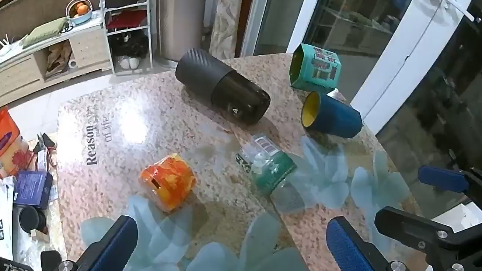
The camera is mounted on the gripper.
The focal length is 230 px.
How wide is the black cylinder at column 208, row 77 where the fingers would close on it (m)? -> 0.076 m.
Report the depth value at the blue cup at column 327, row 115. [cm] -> 39.3 cm.
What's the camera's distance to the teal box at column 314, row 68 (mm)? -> 441 mm.
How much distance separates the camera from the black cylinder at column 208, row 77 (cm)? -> 38.5 cm.
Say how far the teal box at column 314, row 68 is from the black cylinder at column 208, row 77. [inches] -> 9.0 in.
